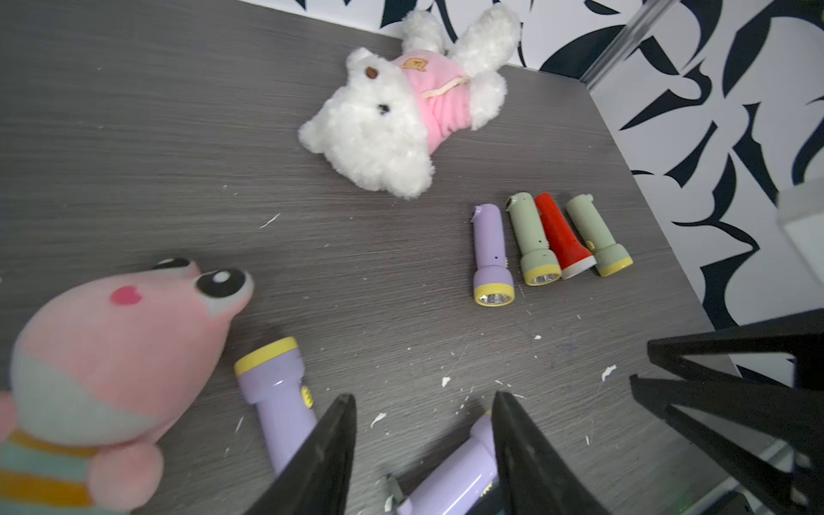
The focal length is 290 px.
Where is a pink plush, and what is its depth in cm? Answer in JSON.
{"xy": [118, 349], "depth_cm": 15.6}
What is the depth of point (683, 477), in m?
0.354
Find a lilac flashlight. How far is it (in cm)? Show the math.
Position in the image: (493, 277)
Edges: (490, 203), (494, 306)
Size in the image = sqrt((494 - 490)^2 + (306 - 203)^2) = 103 px
Real size: about 12.2 cm
Distance from the camera = focal length * real size / size in the image = 290 * 12.2 / 103 = 34.3 cm
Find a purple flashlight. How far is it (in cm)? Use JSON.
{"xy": [270, 371], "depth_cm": 21.8}
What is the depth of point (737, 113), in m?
0.506
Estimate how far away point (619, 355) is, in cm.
39.6
